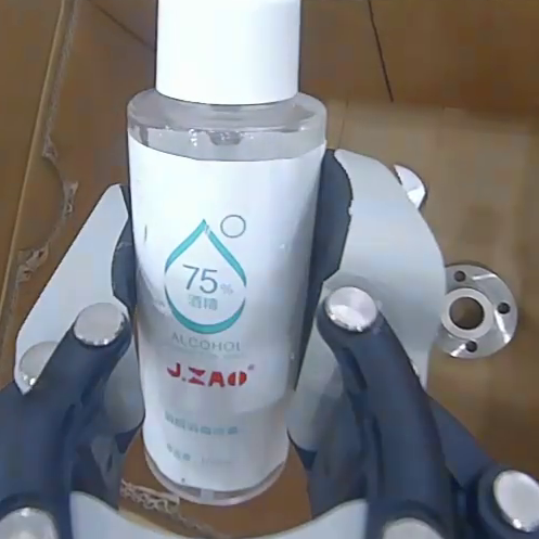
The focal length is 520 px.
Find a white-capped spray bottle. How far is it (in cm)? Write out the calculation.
Position in the image: (228, 144)
Opposite edges: (129, 151), (323, 151)
Size in the image = 323 - 129 = 194 px
True size: about 3.9 cm
Distance = focal length * true size / size in the image = 520 * 3.9 / 194 = 10.5 cm
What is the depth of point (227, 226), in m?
0.101
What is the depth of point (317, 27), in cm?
24.2
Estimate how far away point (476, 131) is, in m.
0.332
